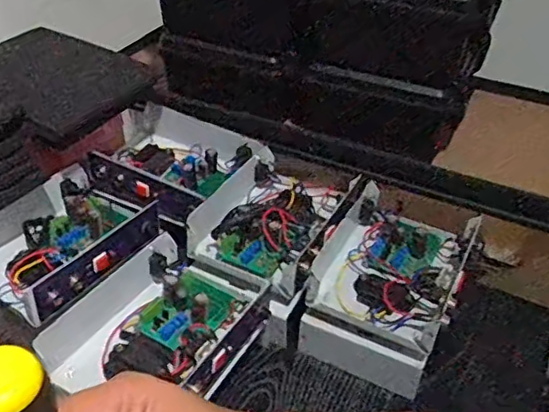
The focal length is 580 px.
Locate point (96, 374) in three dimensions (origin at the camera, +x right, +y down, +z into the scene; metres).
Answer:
(-0.175, 0.166, 0.566)

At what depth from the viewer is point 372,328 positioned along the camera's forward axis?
62.2 centimetres

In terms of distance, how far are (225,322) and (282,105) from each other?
39.5 cm

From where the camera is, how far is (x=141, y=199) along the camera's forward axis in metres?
0.776

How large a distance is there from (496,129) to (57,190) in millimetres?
851

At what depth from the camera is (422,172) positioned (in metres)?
0.813

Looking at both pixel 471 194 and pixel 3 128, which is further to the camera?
pixel 471 194

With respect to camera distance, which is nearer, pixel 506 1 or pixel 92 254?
pixel 92 254

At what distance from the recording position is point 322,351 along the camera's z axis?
26.47 inches

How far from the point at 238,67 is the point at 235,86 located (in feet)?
0.103

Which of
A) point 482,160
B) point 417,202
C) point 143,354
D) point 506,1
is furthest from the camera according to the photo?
point 482,160

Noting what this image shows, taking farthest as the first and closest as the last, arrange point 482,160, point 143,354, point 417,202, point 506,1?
point 482,160, point 417,202, point 506,1, point 143,354

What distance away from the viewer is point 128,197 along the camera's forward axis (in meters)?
0.780

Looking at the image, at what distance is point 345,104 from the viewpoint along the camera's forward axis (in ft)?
2.703

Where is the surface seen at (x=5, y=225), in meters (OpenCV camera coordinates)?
(-0.337, 0.025, 0.719)

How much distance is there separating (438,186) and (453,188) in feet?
0.072

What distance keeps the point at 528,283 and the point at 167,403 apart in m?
0.959

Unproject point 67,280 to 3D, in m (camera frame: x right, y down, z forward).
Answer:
(-0.225, 0.081, 0.626)

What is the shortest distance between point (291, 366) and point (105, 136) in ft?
1.330

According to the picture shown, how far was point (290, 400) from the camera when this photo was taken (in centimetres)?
65.2

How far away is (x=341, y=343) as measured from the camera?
65.1 cm

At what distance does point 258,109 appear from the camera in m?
0.923
